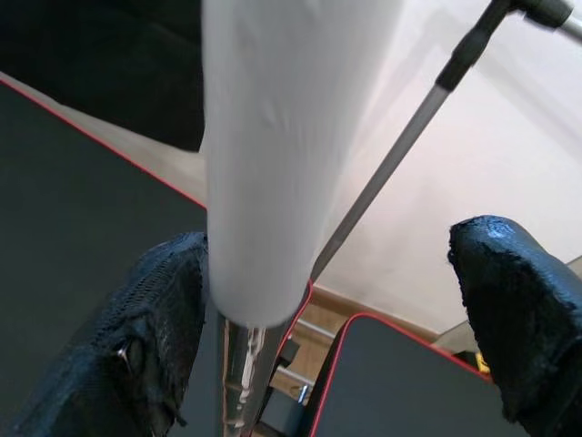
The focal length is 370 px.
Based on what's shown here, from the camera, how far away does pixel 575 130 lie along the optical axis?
511 millimetres

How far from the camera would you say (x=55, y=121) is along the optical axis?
0.433m

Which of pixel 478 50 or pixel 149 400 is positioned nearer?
pixel 149 400

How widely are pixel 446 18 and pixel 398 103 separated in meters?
0.126

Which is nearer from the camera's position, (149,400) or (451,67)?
(149,400)

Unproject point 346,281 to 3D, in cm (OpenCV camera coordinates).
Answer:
(12.7, 16.1, 87.2)

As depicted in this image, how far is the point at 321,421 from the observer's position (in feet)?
1.133

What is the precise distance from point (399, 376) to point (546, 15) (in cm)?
38.2

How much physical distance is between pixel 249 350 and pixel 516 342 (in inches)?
2.33

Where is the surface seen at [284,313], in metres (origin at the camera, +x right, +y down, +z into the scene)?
(-0.002, 0.023, 0.083)

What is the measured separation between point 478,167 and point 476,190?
0.049 metres

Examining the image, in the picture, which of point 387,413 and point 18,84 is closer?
point 387,413

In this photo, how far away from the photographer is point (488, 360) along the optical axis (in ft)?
0.258

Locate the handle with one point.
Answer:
(274, 155)

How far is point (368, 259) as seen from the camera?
80.5 centimetres

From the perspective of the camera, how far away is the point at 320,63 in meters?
0.046

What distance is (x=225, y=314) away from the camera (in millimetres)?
81

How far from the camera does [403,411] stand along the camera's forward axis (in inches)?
14.90
